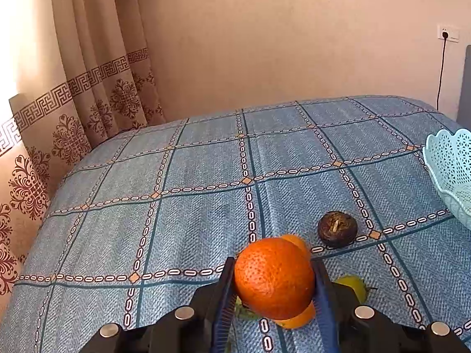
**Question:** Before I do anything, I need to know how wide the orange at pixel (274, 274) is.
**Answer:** about 0.03 m

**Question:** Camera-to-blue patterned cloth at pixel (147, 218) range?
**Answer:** about 0.29 m

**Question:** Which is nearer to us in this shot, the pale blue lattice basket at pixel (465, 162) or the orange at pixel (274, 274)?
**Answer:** the orange

